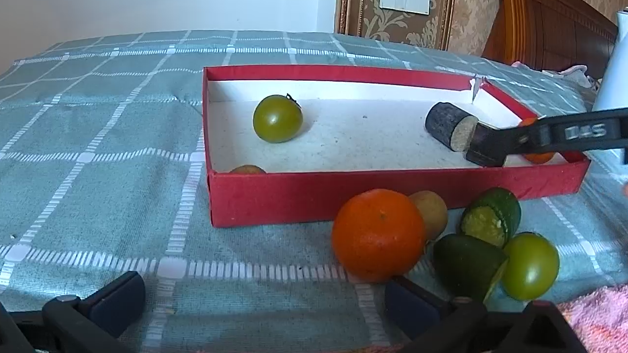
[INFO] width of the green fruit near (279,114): 0.04m
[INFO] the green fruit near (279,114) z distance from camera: 0.25m
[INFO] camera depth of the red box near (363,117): 0.31m
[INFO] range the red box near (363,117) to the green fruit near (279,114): 0.10m
